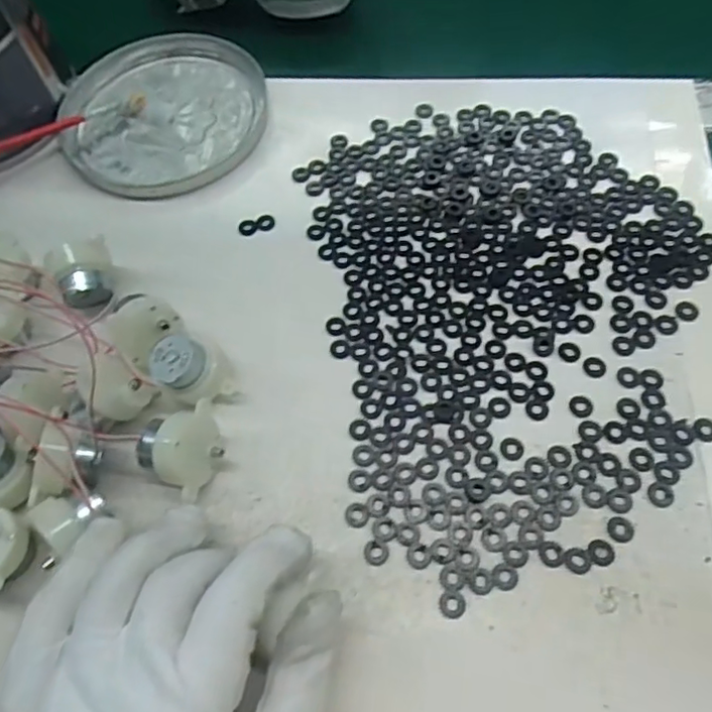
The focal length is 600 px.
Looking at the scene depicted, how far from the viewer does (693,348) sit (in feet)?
0.951

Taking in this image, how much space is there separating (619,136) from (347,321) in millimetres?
197

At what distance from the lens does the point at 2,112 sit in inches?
14.65

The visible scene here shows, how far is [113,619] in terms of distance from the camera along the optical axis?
210 millimetres

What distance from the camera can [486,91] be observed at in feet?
1.243

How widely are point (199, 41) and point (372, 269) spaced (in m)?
0.221

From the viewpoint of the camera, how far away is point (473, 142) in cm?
35.9

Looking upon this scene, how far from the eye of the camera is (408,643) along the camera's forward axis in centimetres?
23.8

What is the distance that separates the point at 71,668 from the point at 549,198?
0.311m

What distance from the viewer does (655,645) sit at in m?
0.234

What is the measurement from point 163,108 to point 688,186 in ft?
1.052

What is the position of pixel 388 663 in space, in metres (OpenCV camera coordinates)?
(0.013, 0.119, 0.235)

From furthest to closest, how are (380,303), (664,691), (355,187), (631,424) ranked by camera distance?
1. (355,187)
2. (380,303)
3. (631,424)
4. (664,691)

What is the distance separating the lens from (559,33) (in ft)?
3.064

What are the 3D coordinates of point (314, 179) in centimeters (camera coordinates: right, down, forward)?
(-2.5, -10.4, 35.5)

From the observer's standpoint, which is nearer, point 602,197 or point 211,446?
point 211,446

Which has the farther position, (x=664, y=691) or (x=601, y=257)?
(x=601, y=257)

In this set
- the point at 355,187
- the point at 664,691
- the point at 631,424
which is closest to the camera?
the point at 664,691

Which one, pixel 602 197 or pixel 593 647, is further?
pixel 602 197

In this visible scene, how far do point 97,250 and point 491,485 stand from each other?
230 mm

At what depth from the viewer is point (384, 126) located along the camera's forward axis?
0.370 metres

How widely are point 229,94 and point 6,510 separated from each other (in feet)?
0.925

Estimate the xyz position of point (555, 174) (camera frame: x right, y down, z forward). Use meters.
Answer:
(0.113, -0.103, 0.343)
